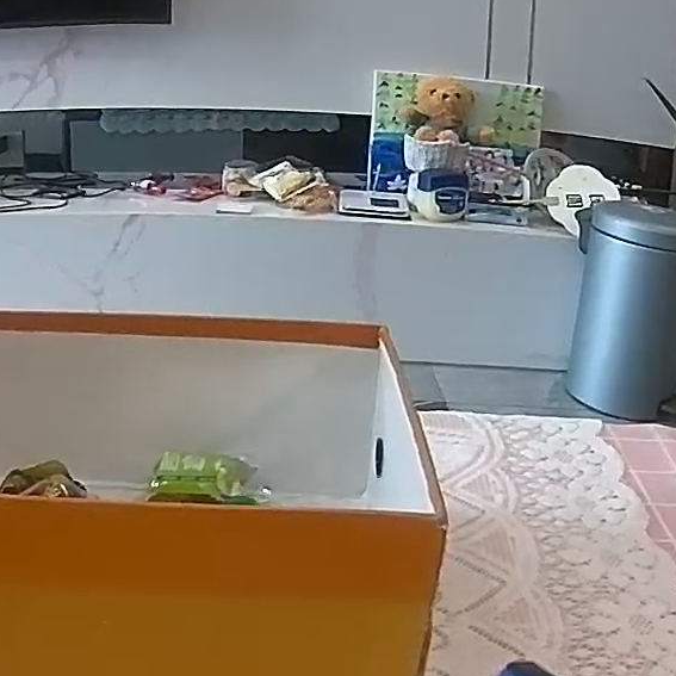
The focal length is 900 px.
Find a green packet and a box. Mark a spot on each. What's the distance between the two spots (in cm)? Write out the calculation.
Green packet: at (184, 477), depth ~ 50.0 cm
Box: at (283, 618), depth ~ 34.6 cm
Gap across the image ~ 6.7 cm
Depth gap = 50.0 - 34.6 = 15.4 cm
Distance = sqrt(gap across the image**2 + depth gap**2) = sqrt(6.7**2 + 15.4**2) = 16.8 cm
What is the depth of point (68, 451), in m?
0.56
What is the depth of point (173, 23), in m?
1.80
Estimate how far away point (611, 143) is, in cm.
186.4
